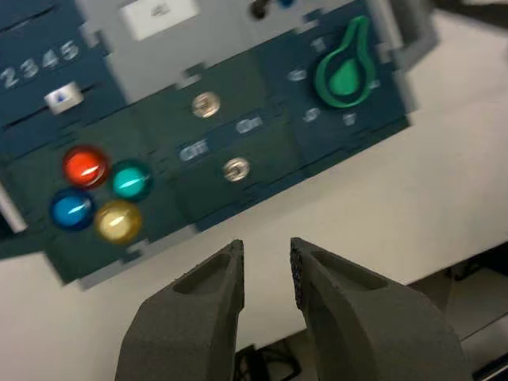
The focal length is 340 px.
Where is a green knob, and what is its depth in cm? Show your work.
Position in the image: (343, 90)
Opposite edges: (334, 51), (374, 80)
Span in pixels = √((374 - 334)² + (80 - 51)²) = 49 px
Real span ≈ 3.7 cm
Distance = focal length × real span / span in pixels = 340 × 3.7 / 49 = 25.7 cm
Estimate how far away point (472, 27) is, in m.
0.369
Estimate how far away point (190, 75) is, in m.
0.251
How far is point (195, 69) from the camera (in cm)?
25.1
